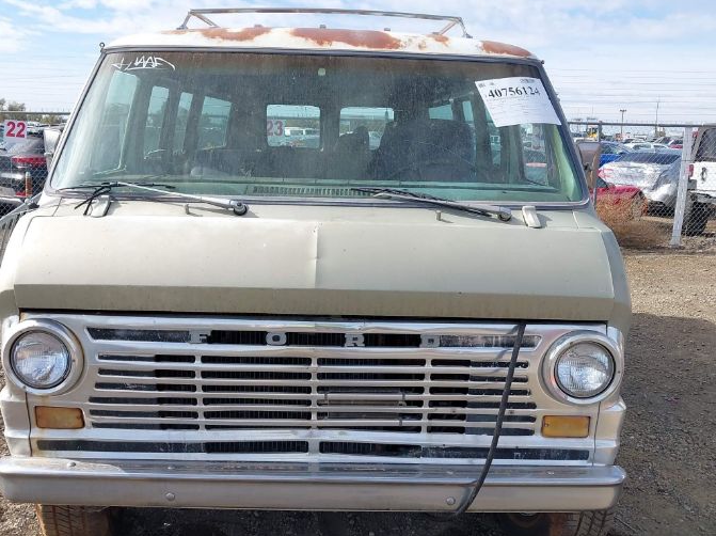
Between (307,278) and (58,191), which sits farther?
(58,191)

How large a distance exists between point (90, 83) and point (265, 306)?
1619 millimetres

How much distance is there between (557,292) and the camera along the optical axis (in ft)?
8.77

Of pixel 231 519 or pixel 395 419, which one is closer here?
pixel 395 419

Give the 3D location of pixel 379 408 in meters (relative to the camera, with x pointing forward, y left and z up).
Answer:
(2.73, -0.08, -0.52)

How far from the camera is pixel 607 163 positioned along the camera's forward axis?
1783 centimetres

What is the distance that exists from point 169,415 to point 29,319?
0.61 metres

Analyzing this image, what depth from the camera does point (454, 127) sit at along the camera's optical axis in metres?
3.55

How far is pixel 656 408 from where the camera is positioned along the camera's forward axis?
211 inches

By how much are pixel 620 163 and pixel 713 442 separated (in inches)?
521

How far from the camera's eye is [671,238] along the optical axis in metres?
13.0

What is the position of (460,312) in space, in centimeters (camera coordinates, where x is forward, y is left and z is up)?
(266, -37, -16)

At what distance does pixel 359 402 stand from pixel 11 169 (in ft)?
35.3

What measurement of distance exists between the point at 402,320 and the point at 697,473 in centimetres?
276

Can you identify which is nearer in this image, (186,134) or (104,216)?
(104,216)

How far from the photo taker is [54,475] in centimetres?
262

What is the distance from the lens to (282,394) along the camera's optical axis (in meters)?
2.69

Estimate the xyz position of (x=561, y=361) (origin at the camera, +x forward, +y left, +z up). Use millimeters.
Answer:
(2708, -746, -342)

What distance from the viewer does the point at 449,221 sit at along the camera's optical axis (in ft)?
9.91

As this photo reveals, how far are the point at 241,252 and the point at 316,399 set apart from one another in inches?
23.9

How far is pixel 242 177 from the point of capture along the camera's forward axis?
3289 millimetres
